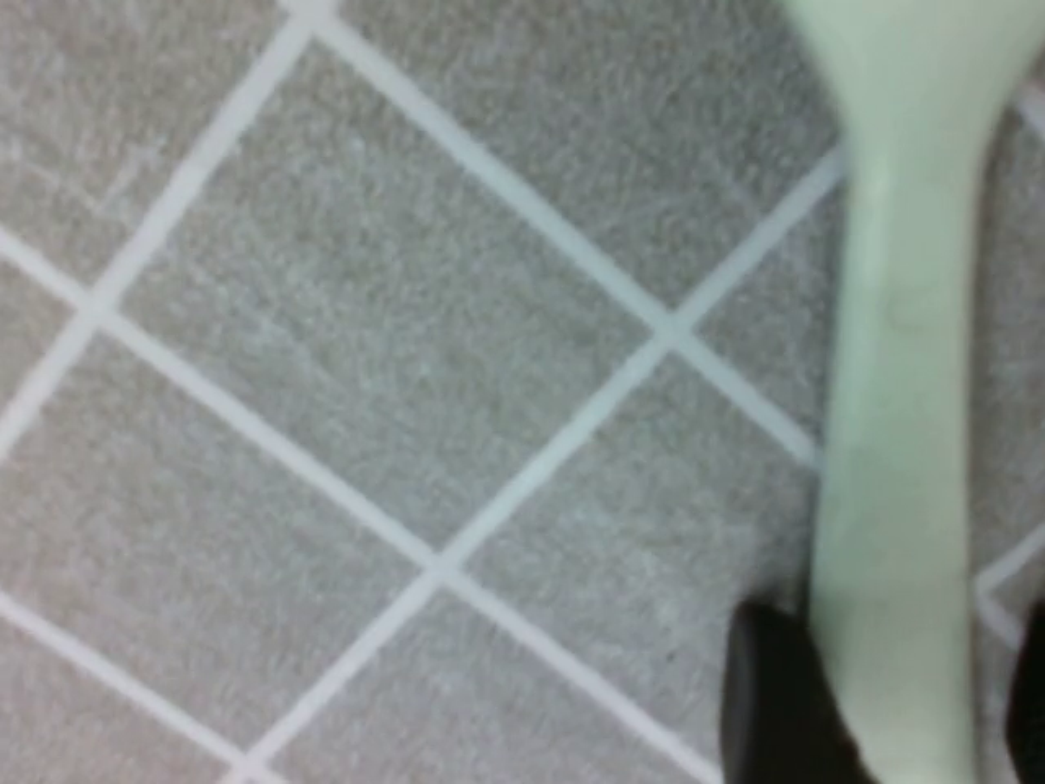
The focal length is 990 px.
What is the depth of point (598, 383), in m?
0.111
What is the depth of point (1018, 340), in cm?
10.9
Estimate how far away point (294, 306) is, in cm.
10.9
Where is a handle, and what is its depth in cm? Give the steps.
Pixel: (890, 551)
Edge pixels: (826, 465), (965, 466)
Apparent span = √((965 - 826)² + (466 - 465)²) = 139 px
Real span ≈ 1.5 cm
Depth = focal length · real span / apparent span = 990 · 1.5 / 139 = 10.7 cm
